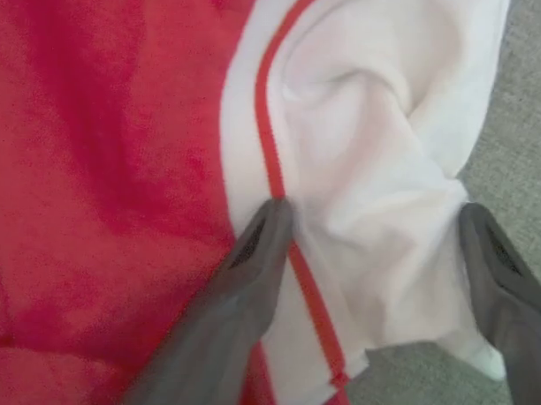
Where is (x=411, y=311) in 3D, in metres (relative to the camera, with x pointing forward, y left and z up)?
(0.094, -0.031, -0.024)

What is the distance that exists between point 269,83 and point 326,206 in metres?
0.031

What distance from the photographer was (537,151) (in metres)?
0.089

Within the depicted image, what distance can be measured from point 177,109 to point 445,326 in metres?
0.075

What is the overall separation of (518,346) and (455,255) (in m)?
0.025

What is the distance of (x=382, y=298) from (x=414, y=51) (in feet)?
0.183

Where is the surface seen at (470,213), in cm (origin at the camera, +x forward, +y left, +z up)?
(8.8, -4.3, -0.3)

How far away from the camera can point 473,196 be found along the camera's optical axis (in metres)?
0.093

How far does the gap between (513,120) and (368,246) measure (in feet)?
0.144

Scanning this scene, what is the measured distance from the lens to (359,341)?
0.099 meters

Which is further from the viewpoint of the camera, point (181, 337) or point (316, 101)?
point (316, 101)

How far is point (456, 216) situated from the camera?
9.2 cm

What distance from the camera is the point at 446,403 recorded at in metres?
0.096

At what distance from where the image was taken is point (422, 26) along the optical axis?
0.091 metres

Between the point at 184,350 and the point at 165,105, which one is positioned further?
the point at 165,105

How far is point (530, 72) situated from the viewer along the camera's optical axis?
0.292 feet

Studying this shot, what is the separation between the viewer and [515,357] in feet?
0.231

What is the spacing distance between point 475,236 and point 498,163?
2.0cm

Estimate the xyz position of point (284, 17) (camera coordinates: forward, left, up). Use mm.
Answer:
(96, -3, 41)

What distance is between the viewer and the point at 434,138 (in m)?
0.091
